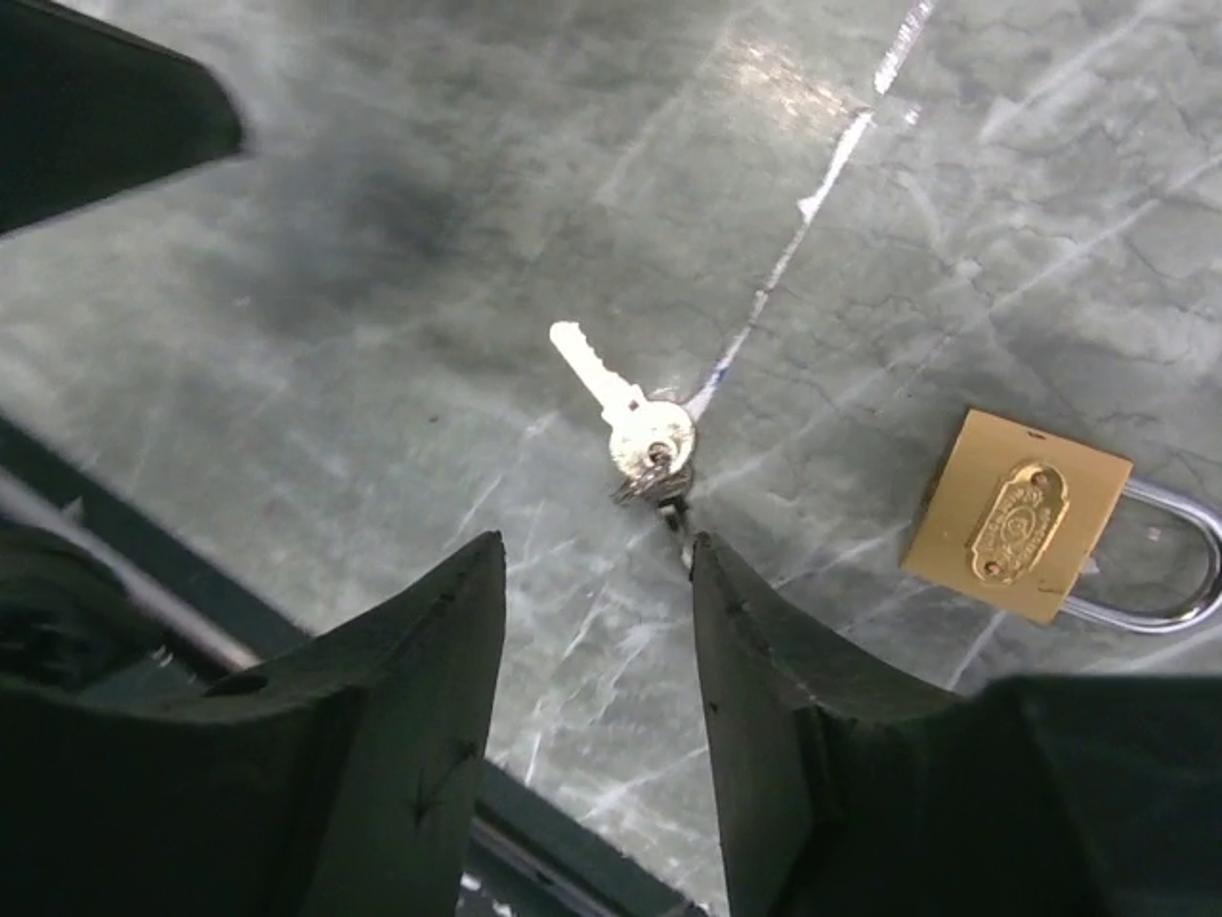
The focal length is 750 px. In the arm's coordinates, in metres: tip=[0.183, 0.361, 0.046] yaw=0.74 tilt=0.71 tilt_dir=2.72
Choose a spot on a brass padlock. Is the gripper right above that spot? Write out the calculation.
Brass padlock: pixel (1024, 497)
Where the gripper would land: (651, 499)
Error right in the image ≈ 0.079 m
Error up in the image ≈ 0.011 m
Image right, in the arm's axes = (cos(yaw), sin(yaw)) = (cos(0.74), sin(0.74)) = (0.738, 0.674)
Image up, in the arm's axes = (-sin(yaw), cos(yaw)) = (-0.674, 0.738)
Move = error right × image right + error up × image up = 0.079 × (0.738, 0.674) + 0.011 × (-0.674, 0.738) = (0.051, 0.061) m
New position = tip + move = (0.183, 0.361) + (0.051, 0.061) = (0.234, 0.422) m
Length of the move = √(0.051² + 0.061²) = 0.080 m
Lined up (within 0.02 m)? 0.080 ≥ 0.02, so no
